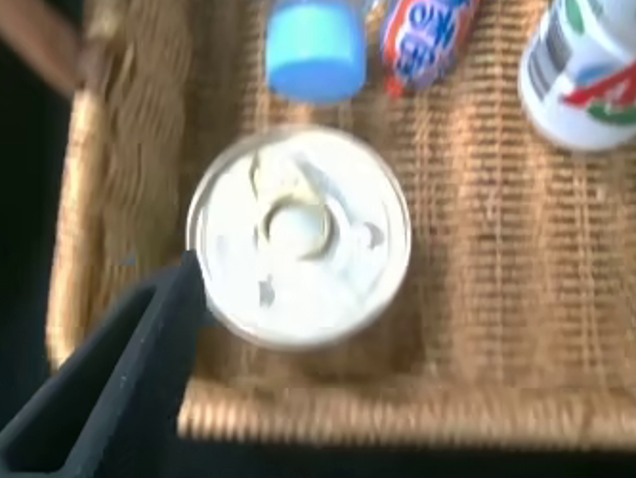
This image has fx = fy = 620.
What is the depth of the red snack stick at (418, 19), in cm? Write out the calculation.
Real size ≈ 2.9 cm
Edge pixels: (387, 7), (466, 37)
Apparent size = √((466 - 387)² + (37 - 7)²) = 85 px
Depth = focal length · real size / apparent size = 620 · 2.9 / 85 = 21.2 cm
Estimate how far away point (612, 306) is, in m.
0.22
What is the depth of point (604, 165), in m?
0.23
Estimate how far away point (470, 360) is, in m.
0.22
